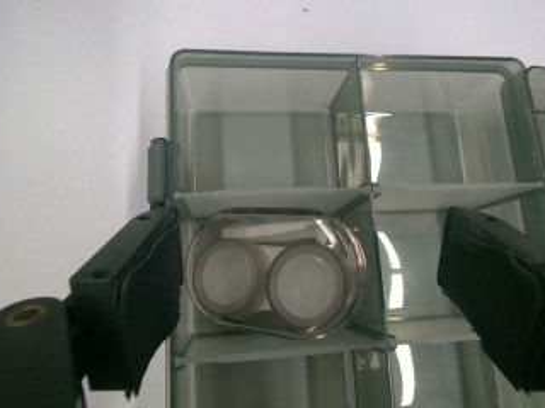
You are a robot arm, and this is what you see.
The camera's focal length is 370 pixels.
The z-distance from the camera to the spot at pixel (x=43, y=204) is 149 mm.
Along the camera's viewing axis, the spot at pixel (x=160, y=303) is 76 mm out.
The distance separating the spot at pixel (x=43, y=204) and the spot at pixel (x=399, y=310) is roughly 153 mm.
